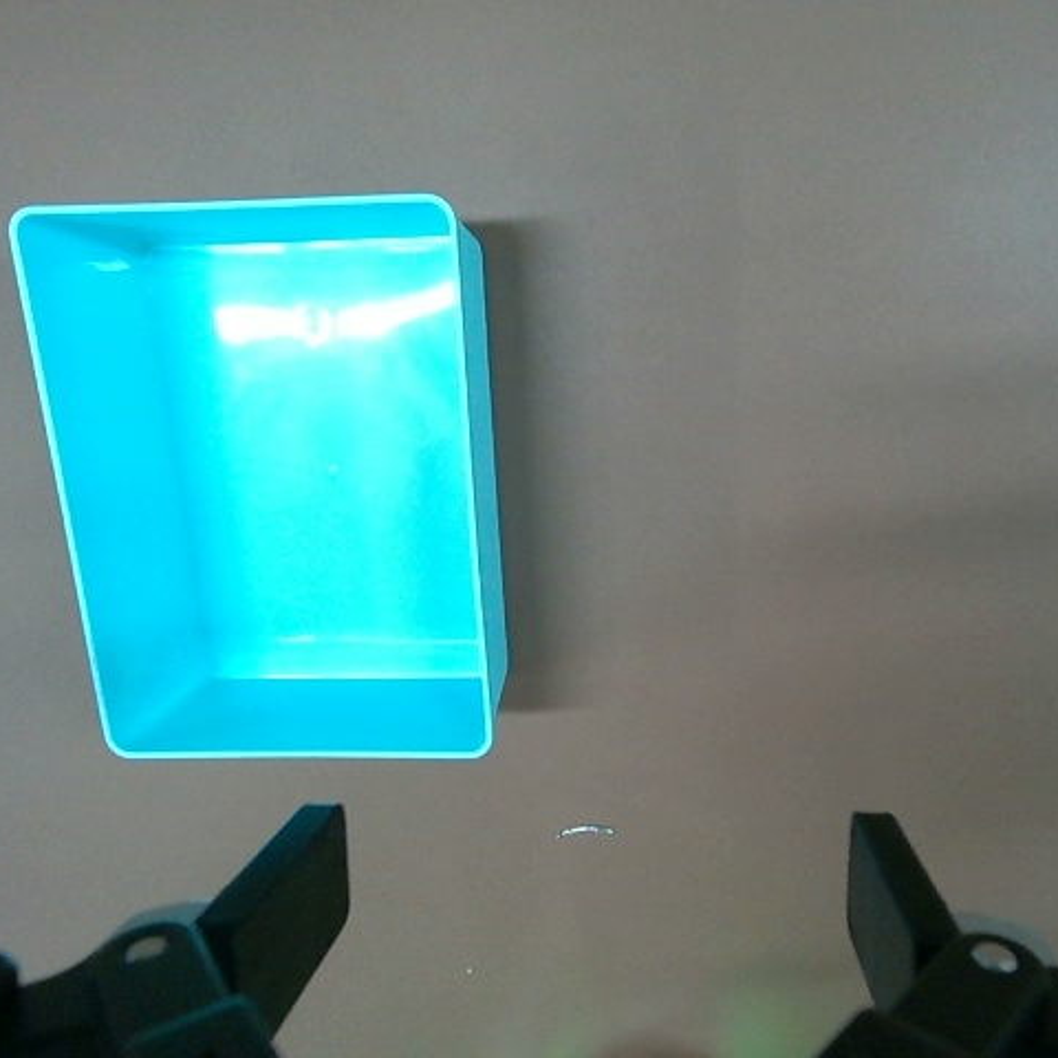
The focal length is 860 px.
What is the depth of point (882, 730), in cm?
61.6
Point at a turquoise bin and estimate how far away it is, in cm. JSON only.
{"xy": [261, 369], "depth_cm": 56.5}
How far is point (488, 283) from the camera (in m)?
0.55
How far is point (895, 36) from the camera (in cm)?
50.8
